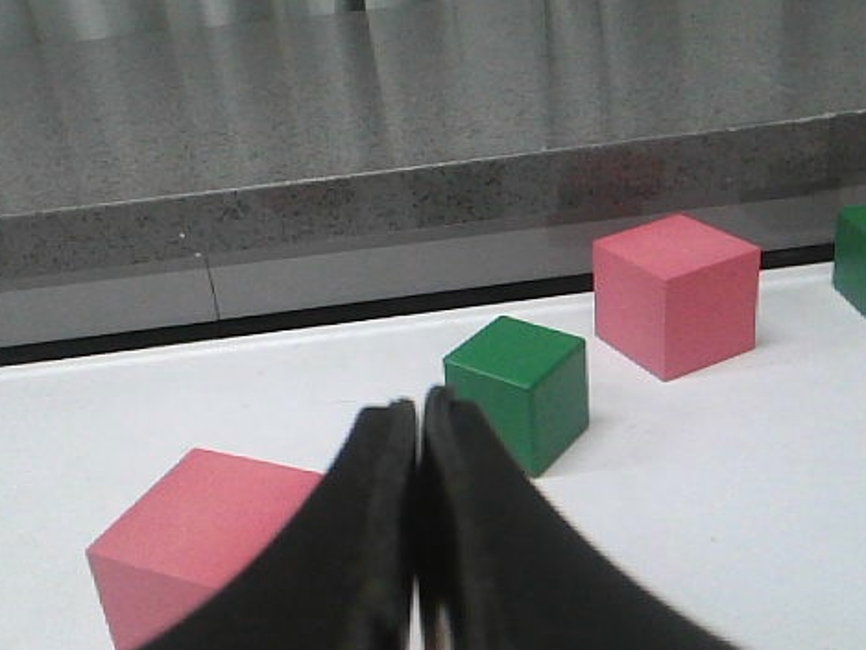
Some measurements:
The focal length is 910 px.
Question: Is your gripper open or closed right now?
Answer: My gripper looks closed, or very nearly so.

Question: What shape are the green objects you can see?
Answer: They look like cubes.

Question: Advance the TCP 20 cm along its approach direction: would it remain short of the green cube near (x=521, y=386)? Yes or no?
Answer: yes

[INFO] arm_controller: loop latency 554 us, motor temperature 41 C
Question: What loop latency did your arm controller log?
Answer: 554 us

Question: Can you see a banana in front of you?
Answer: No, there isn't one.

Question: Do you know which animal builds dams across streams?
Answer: Yes, the beaver.

